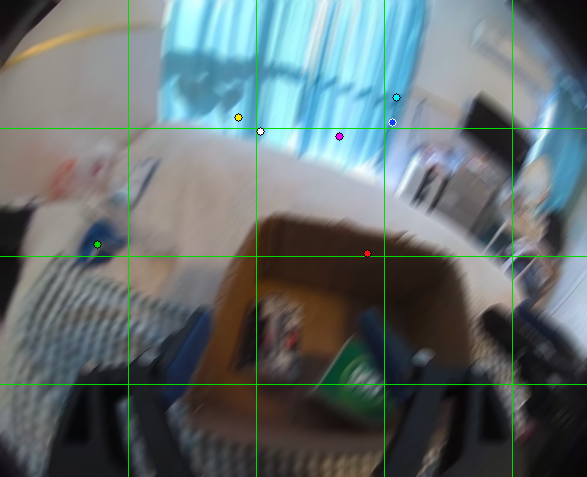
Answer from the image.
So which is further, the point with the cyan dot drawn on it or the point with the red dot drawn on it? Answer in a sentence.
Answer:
The point with the cyan dot drawn on it sits farther back.
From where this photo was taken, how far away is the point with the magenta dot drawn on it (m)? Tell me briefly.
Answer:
Close to 1.89 m.
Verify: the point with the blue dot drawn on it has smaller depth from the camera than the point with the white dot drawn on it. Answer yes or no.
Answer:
no
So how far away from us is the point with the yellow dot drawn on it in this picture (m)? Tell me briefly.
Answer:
1.08 m, roughly.
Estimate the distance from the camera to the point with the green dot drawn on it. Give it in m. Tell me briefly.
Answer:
The depth is 0.31 m.
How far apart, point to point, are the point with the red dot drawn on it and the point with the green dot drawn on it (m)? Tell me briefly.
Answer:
Close to 0.46 m.
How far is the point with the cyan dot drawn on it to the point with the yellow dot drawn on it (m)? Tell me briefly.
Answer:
Approximately 1.43 m.
